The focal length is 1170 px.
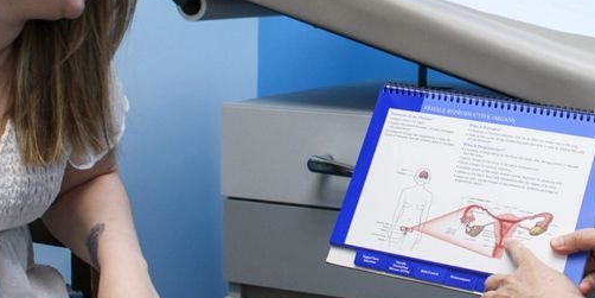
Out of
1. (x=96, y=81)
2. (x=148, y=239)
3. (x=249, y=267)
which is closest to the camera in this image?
(x=96, y=81)

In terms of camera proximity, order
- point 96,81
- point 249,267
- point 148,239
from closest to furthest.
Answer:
point 96,81, point 249,267, point 148,239

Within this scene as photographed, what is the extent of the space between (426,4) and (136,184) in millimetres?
890

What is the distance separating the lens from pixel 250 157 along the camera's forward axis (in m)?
1.56

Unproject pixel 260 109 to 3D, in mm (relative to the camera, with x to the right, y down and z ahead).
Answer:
(-48, -51, 1538)

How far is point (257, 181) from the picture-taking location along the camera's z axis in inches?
61.4

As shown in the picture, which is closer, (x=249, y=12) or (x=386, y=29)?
(x=386, y=29)

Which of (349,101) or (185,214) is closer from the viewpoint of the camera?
(349,101)

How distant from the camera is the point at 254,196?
1.56 metres

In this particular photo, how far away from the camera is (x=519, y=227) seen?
3.58 ft

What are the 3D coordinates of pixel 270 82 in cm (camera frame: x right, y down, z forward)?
(-5, -14, 243)

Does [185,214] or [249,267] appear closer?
[249,267]

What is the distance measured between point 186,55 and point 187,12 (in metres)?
0.65

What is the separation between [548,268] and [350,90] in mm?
705

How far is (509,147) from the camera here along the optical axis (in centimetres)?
112

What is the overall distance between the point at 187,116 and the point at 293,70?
28cm

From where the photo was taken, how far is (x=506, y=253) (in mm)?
1086

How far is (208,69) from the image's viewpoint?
227cm

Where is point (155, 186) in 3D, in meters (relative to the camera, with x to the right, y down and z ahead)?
(-0.25, 0.07, 2.16)

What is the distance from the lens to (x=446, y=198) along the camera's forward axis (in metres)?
1.12

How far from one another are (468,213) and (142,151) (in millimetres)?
1100

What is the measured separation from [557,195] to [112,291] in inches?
18.1

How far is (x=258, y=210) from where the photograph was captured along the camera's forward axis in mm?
1561
